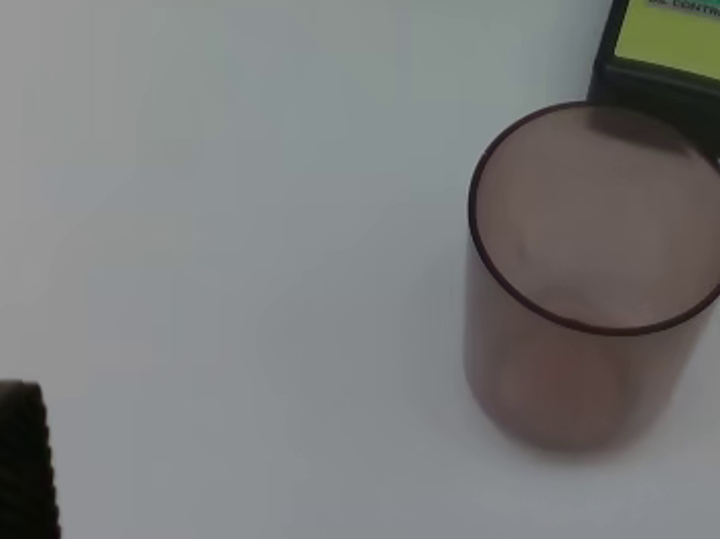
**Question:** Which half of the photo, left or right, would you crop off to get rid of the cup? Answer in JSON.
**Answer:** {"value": "right"}

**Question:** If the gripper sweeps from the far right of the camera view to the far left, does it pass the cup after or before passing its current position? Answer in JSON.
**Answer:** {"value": "before"}

